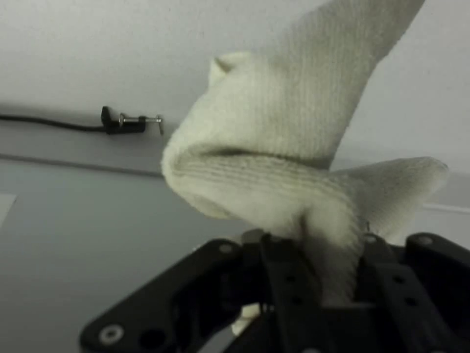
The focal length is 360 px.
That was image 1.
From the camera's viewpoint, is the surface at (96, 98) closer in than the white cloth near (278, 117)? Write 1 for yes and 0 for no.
0
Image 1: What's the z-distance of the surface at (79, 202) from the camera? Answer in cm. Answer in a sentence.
The distance from the camera to the surface at (79, 202) comes out to 66.4 centimetres.
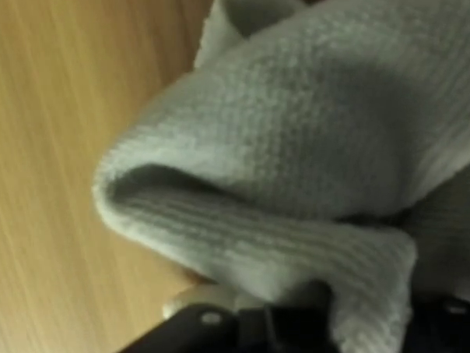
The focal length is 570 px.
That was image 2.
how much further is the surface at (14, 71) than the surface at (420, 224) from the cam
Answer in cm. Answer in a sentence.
The depth gap between the surface at (420, 224) and the farther surface at (14, 71) is 3.4 centimetres.
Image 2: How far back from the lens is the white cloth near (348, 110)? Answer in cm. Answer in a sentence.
Along the camera's viewing axis, the white cloth near (348, 110) is 12.0 centimetres out.
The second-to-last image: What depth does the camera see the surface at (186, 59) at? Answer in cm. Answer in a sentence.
From the lens, the surface at (186, 59) is about 62.3 centimetres away.
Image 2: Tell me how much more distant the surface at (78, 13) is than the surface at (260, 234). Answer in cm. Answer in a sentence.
The surface at (78, 13) is more remote from the camera than the surface at (260, 234) by 4.0 centimetres.
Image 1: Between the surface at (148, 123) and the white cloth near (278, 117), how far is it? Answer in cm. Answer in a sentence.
The segment joining the white cloth near (278, 117) and the surface at (148, 123) has a length of 65.4 centimetres.
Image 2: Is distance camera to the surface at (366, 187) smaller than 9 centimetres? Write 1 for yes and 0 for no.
0
